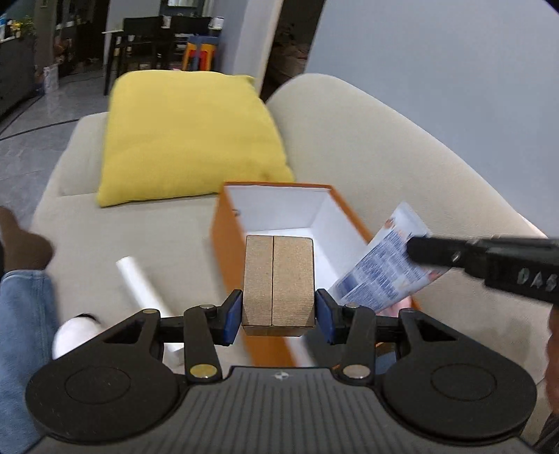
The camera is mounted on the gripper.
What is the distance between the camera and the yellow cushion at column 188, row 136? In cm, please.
It's about 50.6 cm away.
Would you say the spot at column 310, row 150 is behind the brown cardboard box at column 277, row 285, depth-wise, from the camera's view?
Yes
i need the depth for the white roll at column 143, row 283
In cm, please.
Around 30.0 cm.
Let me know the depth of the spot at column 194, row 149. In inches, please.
19.6 in, roughly.
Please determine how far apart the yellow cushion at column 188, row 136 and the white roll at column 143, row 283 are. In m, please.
I'd say 0.345 m.
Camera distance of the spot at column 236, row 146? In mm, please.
That's 539 mm.
